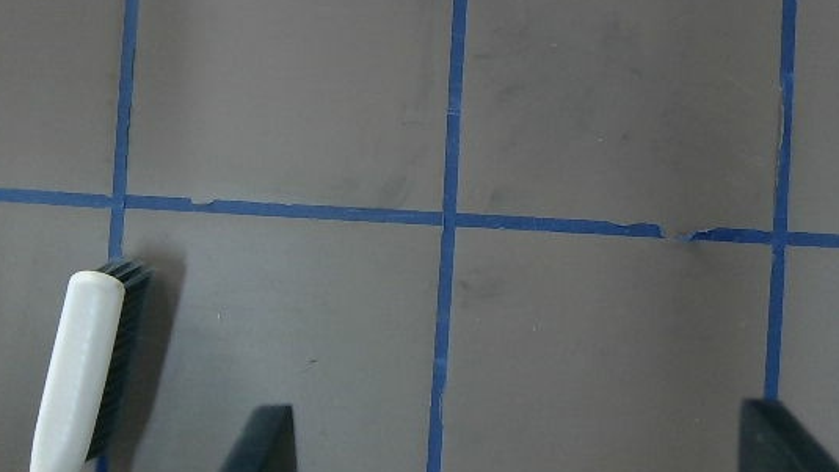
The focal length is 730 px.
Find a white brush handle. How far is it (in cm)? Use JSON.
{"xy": [91, 308], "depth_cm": 47.4}
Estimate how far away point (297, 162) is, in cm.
52.9
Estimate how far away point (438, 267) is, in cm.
52.5
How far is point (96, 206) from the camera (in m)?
0.533
